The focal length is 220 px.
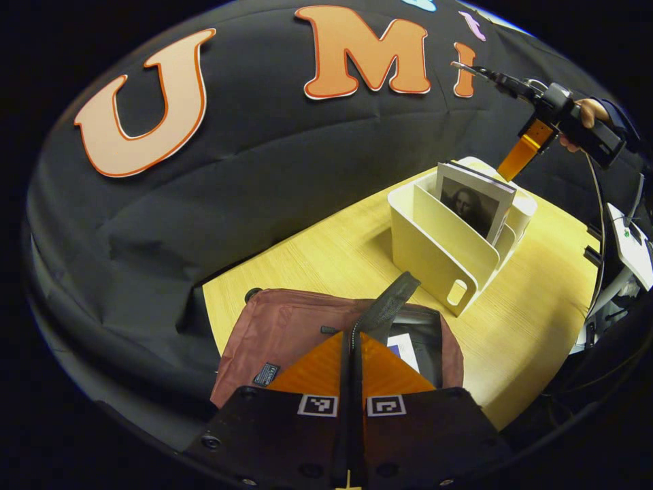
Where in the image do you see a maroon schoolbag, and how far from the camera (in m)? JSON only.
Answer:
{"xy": [292, 326], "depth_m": 0.318}

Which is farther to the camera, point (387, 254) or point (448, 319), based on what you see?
point (387, 254)

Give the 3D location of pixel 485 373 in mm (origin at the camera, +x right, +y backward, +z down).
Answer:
(285, -250, 270)

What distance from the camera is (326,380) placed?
0.274 ft

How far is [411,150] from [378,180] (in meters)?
0.158

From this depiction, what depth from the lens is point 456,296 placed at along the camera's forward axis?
1.218 feet

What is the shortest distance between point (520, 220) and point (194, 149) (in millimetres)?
682

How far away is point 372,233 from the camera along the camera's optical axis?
1.884 feet

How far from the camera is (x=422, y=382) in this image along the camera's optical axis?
73mm

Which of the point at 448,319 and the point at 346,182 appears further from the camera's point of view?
the point at 346,182

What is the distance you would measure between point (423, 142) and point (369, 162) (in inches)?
9.06

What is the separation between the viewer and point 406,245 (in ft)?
1.331

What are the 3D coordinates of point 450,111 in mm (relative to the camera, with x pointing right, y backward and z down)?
(402, -508, -516)

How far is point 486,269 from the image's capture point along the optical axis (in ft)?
1.091

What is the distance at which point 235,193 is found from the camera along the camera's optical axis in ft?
1.350

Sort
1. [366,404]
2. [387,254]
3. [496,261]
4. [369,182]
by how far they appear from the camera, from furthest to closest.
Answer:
1. [369,182]
2. [387,254]
3. [496,261]
4. [366,404]

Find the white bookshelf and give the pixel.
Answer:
(449, 245)

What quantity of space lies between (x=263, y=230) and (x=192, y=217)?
0.615ft

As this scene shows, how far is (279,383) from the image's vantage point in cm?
7.9
